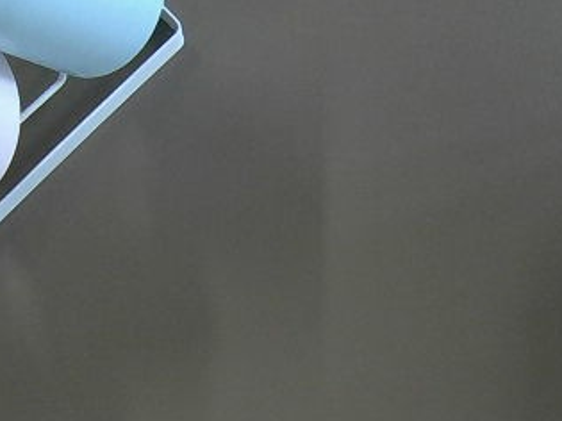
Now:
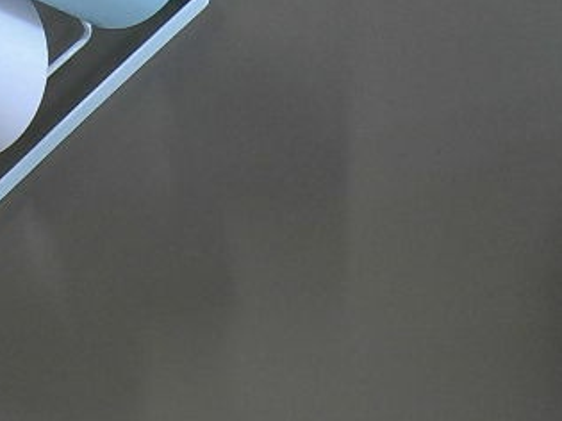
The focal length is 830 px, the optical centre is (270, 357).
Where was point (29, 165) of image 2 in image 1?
[7, 208]
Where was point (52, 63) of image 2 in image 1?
[25, 110]
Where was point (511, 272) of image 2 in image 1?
[488, 307]
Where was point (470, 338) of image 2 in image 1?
[448, 374]
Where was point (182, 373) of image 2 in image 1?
[163, 414]
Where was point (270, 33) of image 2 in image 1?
[245, 73]
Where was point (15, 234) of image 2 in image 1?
out of view
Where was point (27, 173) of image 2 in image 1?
[5, 216]
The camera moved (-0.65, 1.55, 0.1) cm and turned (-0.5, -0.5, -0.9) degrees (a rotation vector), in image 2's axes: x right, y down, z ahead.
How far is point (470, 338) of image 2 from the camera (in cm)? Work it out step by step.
In image 1: (448, 374)
Lens distortion: small
Corrected for the turn = (448, 374) rotated by (0.5, 0.5, 0.9) degrees = (455, 370)
Disparity in y = 370 - 338 = 32 px
Pixels from centre = 370 - 357 = 13 px
Depth = (focal length * move down - pixels from centre * move ahead) / disparity = (830 * 1.55 - 13 * 0.1) / 32 = (1286.5 - 1.3) / 32 = 1285.2 / 32 = 40.2 cm
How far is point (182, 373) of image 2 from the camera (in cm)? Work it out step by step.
In image 1: (163, 414)
Lens distortion: small
Corrected for the turn = (163, 414) rotated by (0.5, 0.5, 0.9) degrees = (170, 405)
Disparity in y = 405 - 373 = 32 px
Pixels from centre = 405 - 357 = 48 px
Depth = (focal length * move down - pixels from centre * move ahead) / disparity = (830 * 1.55 - 48 * 0.1) / 32 = (1286.5 - 4.8) / 32 = 1281.7 / 32 = 40.1 cm
